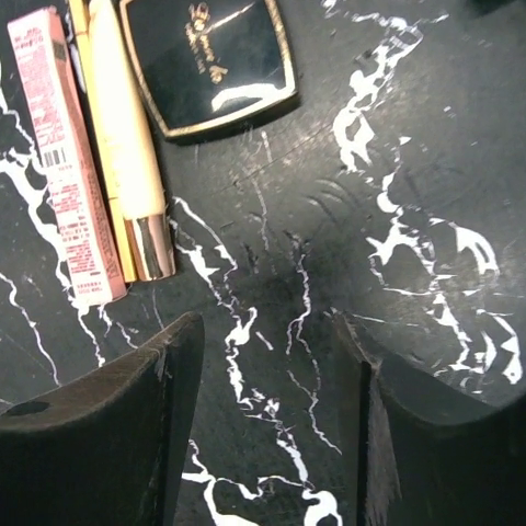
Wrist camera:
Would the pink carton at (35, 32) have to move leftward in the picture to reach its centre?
no
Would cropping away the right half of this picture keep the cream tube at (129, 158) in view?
yes
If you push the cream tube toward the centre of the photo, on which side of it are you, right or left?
left
